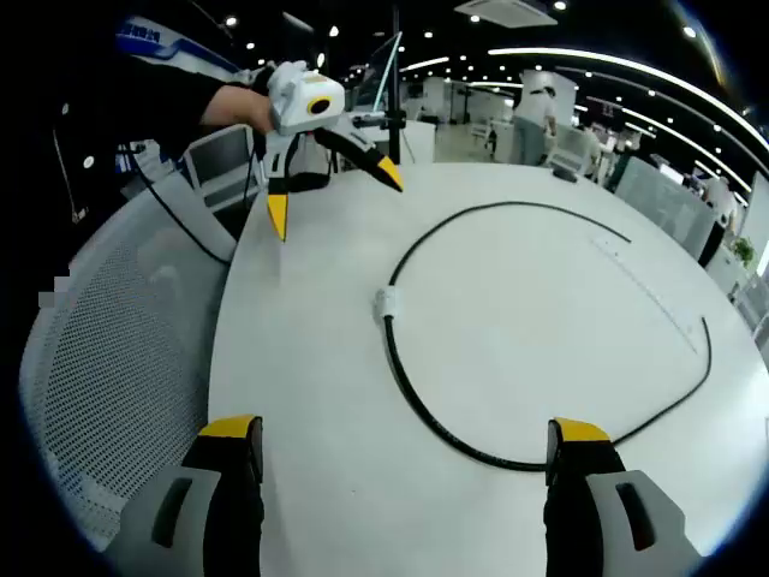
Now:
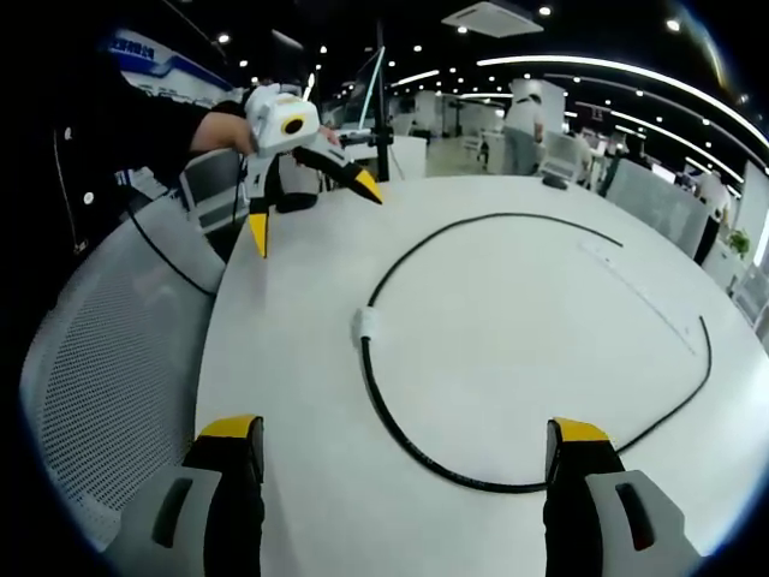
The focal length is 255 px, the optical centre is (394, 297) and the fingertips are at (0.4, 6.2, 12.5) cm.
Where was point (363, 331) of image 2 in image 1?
[386, 309]
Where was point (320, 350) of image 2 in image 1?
[342, 328]
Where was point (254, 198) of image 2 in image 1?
[273, 178]
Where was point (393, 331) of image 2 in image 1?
[413, 311]
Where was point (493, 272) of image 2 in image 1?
[508, 258]
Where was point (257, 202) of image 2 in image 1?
[276, 182]
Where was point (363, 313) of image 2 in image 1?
[385, 292]
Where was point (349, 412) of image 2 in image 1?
[368, 393]
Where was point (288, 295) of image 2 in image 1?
[306, 274]
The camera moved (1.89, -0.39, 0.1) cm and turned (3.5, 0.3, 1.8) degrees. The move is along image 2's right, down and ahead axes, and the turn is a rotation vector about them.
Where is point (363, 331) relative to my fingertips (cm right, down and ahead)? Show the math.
In image 1: (386, 309)
Lens distortion: small
With the camera's turn undone = (386, 309) rotated by (-3.5, -0.3, -1.8) degrees = (385, 325)
Disparity in x = 385 - 363 = 22 px
Pixels from centre = 385 - 394 = -9 px
Depth = (focal length * move right - pixels from centre * move ahead) / disparity = (255 * 1.89 - (-9) * 0.1) / 22 = (481.95 - (-0.9)) / 22 = 482.85 / 22 = 21.9 cm
Right of the camera = (x - centre x) * depth / focal length = (363 - 394) * 21.9 / 255 = -2.7 cm
Down from the camera = (y - centre y) * depth / focal length = (331 - 297) * 21.9 / 255 = 2.9 cm
Offset = (right, down, depth) - fingertips = (-2.7, 2.9, 21.9) - (0.4, 6.2, 12.5) = (-3.1, -3.3, 9.4) cm
Between the fingers? no
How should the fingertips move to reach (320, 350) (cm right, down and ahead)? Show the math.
In image 1: (342, 328)
Lens distortion: too large to triangulate
Estimated depth ~ 21.7 cm
Right of the camera ~ -6.6 cm
Down from the camera ~ 4.7 cm
Offset = (right, down, depth) - fingertips = (-6.6, 4.7, 21.7) - (0.4, 6.2, 12.5) = (-7.0, -1.5, 9.2) cm
Between the fingers? no
